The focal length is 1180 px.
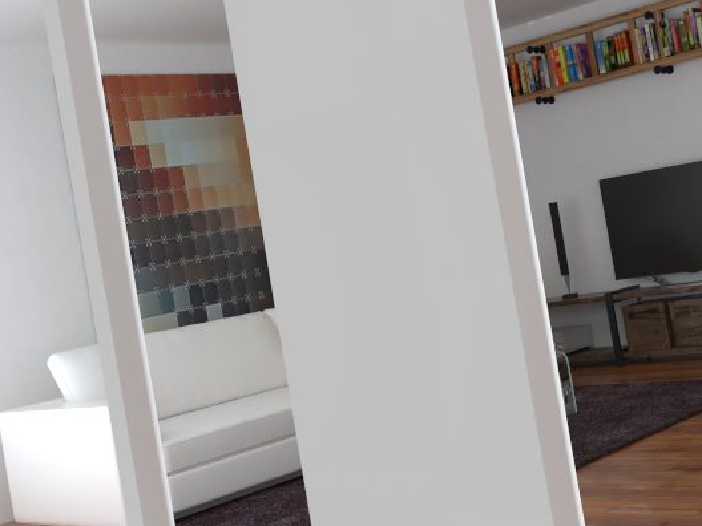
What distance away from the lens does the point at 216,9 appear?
6.53 m

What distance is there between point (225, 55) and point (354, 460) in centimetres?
506

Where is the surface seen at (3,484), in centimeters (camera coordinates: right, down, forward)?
(-177, 113, 633)

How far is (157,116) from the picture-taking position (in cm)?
718

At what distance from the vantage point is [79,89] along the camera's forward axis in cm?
365

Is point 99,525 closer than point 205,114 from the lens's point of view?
Yes

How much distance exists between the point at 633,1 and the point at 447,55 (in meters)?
5.68

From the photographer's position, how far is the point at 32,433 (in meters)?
5.61

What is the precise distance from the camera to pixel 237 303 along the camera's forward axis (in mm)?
7432

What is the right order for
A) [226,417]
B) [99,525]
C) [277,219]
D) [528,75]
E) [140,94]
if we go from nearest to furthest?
[277,219]
[99,525]
[226,417]
[140,94]
[528,75]

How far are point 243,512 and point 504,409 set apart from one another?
9.77 feet

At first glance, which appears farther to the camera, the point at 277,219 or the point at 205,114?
the point at 205,114

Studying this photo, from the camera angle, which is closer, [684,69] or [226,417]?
[226,417]

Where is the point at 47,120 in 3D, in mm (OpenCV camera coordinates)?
(-1673, -796, 6702)

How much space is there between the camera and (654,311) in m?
7.62

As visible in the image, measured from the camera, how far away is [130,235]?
6.97m

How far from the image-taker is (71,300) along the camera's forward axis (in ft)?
21.9

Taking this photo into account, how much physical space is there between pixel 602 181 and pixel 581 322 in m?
1.12

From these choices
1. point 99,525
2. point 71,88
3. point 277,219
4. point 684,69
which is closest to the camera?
point 277,219

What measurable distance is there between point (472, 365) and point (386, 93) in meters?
0.65

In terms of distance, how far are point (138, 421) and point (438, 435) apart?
4.17ft

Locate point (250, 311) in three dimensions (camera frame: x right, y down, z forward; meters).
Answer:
(-0.62, 0.30, 7.49)

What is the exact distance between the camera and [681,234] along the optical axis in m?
7.56
